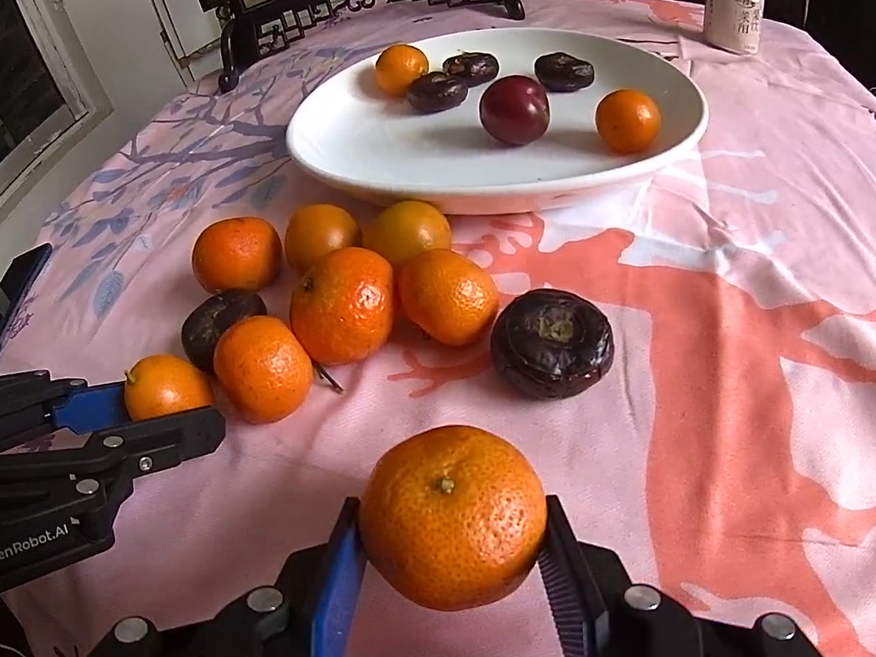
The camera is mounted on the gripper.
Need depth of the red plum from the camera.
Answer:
approx. 21.3 centimetres
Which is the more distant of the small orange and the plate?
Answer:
the plate
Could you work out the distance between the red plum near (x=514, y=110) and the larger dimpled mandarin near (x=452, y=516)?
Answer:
approx. 21.0 centimetres
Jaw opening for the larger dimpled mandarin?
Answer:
approx. 4.2 centimetres
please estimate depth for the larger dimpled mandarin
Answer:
approx. 9.5 centimetres
